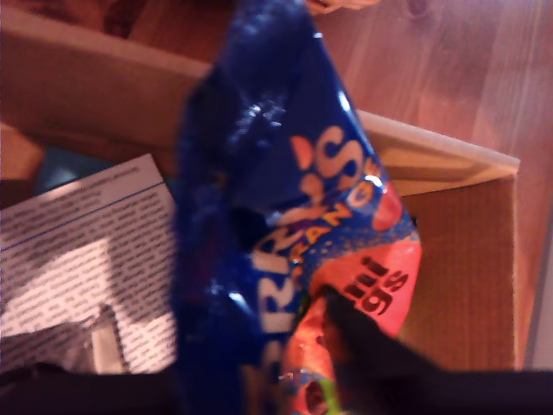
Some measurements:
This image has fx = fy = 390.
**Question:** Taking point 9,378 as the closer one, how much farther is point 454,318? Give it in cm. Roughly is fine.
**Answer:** 5 cm.

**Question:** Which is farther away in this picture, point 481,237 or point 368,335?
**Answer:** Point 481,237.

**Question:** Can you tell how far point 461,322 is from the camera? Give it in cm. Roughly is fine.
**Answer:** 17 cm.

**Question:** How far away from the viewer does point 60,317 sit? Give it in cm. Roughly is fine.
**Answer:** 13 cm.

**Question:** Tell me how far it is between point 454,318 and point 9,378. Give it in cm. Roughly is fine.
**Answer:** 17 cm.

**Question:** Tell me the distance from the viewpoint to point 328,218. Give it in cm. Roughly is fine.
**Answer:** 11 cm.

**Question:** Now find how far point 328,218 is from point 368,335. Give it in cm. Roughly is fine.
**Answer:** 3 cm.

